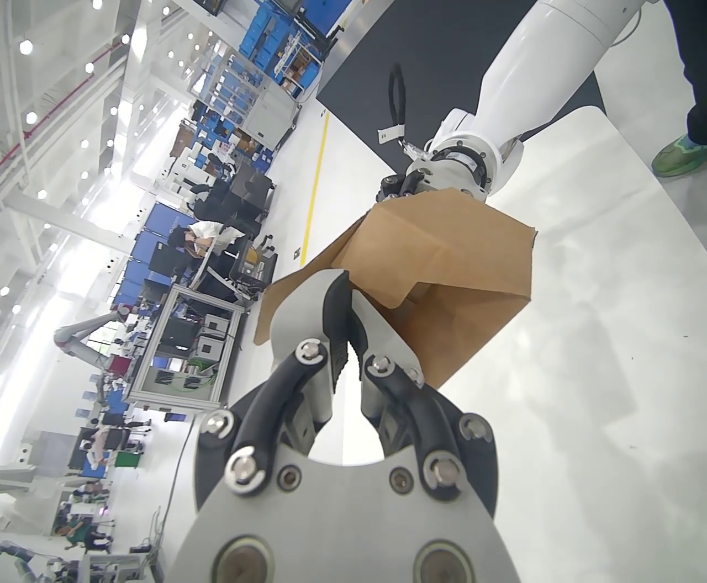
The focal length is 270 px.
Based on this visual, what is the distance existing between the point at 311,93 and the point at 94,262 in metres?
6.05

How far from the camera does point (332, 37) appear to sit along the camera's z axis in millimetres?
5328

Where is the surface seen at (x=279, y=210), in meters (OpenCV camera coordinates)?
(-0.981, -1.275, 3.932)

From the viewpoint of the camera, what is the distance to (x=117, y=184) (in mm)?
6132

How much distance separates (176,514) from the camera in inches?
110.89

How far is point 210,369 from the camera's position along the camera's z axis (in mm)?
2826

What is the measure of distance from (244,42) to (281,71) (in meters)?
0.95

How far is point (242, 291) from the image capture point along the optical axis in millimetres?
3191

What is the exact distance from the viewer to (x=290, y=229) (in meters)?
3.24

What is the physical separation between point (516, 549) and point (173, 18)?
9243mm

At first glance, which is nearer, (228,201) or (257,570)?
(257,570)

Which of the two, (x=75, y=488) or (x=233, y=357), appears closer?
(x=233, y=357)

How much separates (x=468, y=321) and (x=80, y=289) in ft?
25.73

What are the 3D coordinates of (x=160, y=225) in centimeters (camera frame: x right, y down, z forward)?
(-411.3, -155.4, 572.9)

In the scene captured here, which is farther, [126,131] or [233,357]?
[126,131]

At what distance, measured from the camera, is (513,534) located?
29.6 centimetres

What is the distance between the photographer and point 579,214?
1.188 feet

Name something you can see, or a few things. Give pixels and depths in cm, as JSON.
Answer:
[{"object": "carton", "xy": [442, 249], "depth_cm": 12.8}]
